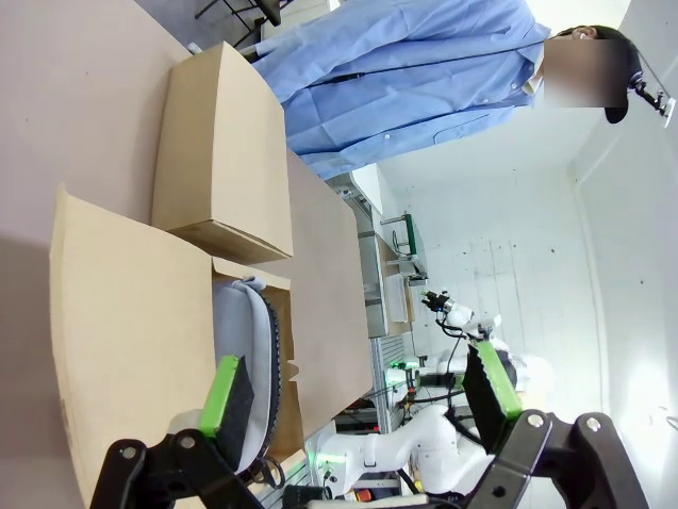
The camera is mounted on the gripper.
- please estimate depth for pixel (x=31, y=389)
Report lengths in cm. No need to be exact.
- ~22 cm
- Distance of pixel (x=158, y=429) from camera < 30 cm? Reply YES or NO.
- YES
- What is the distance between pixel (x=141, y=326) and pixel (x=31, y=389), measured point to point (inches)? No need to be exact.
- ~5 in
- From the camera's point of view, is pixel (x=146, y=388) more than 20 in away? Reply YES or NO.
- NO
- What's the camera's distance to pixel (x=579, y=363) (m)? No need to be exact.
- ~2.93 m
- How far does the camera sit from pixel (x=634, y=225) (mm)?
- ~2461 mm
